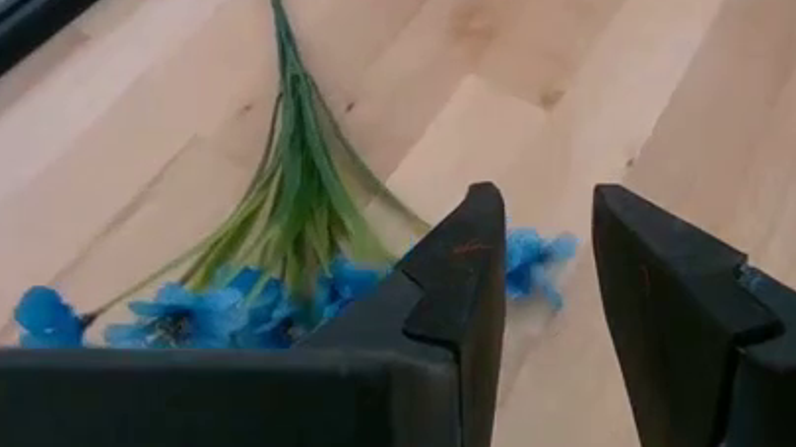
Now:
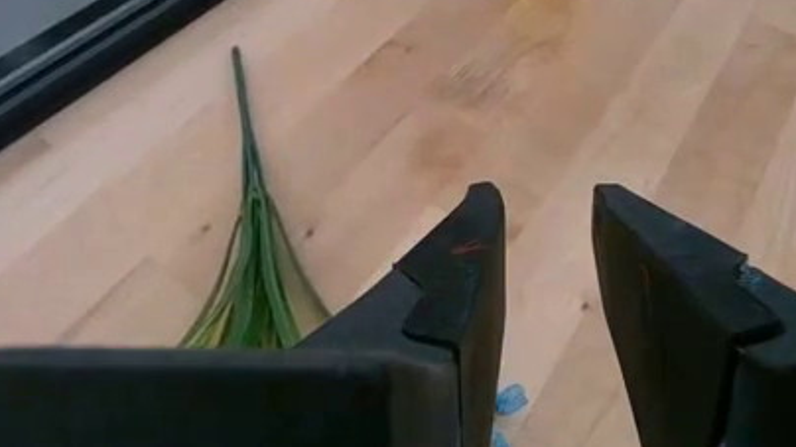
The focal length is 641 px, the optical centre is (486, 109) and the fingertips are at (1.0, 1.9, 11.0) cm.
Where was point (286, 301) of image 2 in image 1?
[335, 170]
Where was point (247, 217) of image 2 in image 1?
[287, 95]
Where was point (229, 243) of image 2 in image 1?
[272, 119]
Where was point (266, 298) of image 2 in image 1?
[314, 165]
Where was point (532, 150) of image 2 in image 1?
[568, 17]
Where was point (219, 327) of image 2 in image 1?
[271, 192]
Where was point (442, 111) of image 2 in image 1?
out of view
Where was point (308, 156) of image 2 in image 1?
[344, 33]
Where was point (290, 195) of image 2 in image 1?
[329, 71]
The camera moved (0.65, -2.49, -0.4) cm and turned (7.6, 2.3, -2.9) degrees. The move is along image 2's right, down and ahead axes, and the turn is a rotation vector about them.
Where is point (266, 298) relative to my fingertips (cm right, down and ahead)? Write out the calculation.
Match in image 1: (314, 165)
Lens distortion: small
Corrected for the turn = (314, 165) rotated by (-7.6, -2.3, 2.9) degrees = (277, 244)
Disparity in y = 244 - 298 = -54 px
Pixels from centre = 244 - 109 = 135 px
Depth = (focal length * move down - pixels from centre * move ahead) / disparity = (641 * (-2.49) - 135 * (-0.4)) / (-54) = (-1596.09 - (-54)) / (-54) = -1542.09 / (-54) = 28.6 cm
Right of the camera = (x - centre x) * depth / focal length = (266 - 486) * 28.6 / 641 = -9.8 cm
Down from the camera = (y - centre y) * depth / focal length = (298 - 109) * 28.6 / 641 = 8.4 cm
Offset = (right, down, depth) - fingertips = (-9.8, 8.4, 28.6) - (1.0, 1.9, 11.0) = (-10.8, 6.5, 17.6) cm
If I closed now, would that point be between the fingertips? no
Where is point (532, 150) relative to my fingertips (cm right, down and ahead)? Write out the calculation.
Match in image 1: (568, 17)
Lens distortion: small
Corrected for the turn = (568, 17) rotated by (-7.6, -2.3, 2.9) degrees = (544, 106)
Disparity in y = 106 - 150 = -44 px
Pixels from centre = 106 - 109 = -3 px
Depth = (focal length * move down - pixels from centre * move ahead) / disparity = (641 * (-2.49) - (-3) * (-0.4)) / (-44) = (-1596.09 - 1.2) / (-44) = -1597.29 / (-44) = 36.3 cm
Right of the camera = (x - centre x) * depth / focal length = (532 - 486) * 36.3 / 641 = 2.6 cm
Down from the camera = (y - centre y) * depth / focal length = (150 - 109) * 36.3 / 641 = 2.3 cm
Offset = (right, down, depth) - fingertips = (2.6, 2.3, 36.3) - (1.0, 1.9, 11.0) = (1.6, 0.4, 25.3) cm
If I closed now, would that point be between the fingertips? no
